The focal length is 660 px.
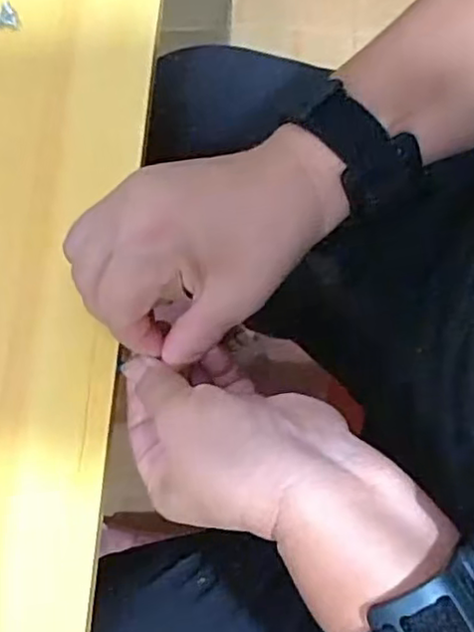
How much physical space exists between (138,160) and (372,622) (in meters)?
0.250

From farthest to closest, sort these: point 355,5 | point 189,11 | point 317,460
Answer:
point 355,5 → point 189,11 → point 317,460

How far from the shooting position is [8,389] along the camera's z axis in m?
0.316

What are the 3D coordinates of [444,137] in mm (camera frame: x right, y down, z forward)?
(89, -76, 294)

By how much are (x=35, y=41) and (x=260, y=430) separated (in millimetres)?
256

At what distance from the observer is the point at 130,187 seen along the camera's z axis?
0.280 metres

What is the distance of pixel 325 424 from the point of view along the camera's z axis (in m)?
0.269

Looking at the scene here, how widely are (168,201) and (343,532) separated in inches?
5.66

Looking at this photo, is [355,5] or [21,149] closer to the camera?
[21,149]

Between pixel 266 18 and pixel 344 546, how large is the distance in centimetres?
90.0

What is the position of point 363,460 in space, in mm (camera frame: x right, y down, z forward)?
(50, 57, 261)

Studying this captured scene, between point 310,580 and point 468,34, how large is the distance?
0.225 m

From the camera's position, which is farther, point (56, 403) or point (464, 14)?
point (56, 403)

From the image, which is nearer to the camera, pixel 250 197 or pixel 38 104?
pixel 250 197

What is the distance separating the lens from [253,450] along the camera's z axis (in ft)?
0.827

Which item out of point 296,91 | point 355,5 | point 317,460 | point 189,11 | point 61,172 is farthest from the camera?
point 355,5

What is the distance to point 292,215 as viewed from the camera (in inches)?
11.11

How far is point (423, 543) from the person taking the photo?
0.797 ft

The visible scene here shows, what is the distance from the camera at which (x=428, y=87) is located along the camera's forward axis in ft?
0.924

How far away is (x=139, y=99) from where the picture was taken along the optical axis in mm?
366

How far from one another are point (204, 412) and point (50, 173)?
0.163 meters

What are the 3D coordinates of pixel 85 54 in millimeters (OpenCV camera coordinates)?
(-84, -144, 370)

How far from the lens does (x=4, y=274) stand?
0.328m
